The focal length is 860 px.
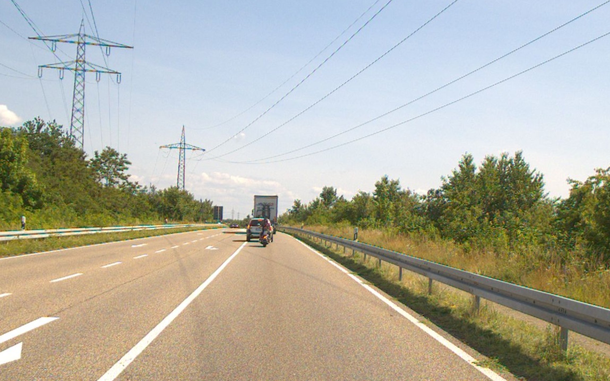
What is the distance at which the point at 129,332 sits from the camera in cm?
1115

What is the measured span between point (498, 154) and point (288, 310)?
2461 inches

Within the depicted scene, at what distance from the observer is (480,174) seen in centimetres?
6976

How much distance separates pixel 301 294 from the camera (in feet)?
57.8

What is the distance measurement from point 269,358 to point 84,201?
68457 millimetres

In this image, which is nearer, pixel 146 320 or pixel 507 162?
pixel 146 320

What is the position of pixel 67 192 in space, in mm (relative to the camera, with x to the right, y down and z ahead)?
(-20999, 218, 75740)

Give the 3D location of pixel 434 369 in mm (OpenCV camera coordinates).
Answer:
(1353, 1784, 8934)

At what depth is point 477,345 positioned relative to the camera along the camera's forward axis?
10692mm

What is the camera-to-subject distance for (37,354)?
30.6 ft

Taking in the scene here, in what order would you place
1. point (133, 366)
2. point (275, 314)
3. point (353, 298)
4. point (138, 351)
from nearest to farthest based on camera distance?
1. point (133, 366)
2. point (138, 351)
3. point (275, 314)
4. point (353, 298)

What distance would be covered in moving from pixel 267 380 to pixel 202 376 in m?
0.64

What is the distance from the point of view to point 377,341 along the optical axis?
10.9m

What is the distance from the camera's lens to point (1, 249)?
96.1ft

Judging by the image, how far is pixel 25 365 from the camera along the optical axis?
851 centimetres

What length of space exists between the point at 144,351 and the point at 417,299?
7.82 meters

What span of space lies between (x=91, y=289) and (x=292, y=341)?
827 cm

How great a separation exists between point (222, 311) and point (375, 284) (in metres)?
7.16

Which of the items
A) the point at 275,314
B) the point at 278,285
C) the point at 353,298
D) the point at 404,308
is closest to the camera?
the point at 275,314

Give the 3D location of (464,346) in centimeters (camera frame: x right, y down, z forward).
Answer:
(199, 186, 1065)

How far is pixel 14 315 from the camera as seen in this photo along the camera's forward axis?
1284 cm

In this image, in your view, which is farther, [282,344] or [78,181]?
[78,181]

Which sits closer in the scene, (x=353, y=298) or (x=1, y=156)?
(x=353, y=298)
